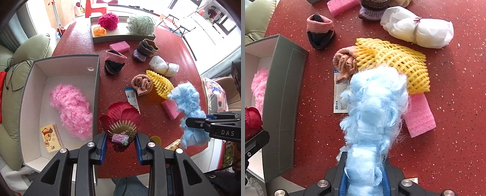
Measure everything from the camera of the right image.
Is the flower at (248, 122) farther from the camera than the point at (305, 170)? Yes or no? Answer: No.
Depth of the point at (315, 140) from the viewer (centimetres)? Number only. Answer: 27
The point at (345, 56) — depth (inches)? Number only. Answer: 8
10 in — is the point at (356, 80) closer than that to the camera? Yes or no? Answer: Yes.
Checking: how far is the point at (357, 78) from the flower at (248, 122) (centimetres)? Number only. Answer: 12
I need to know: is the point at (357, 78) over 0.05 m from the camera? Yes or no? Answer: Yes.
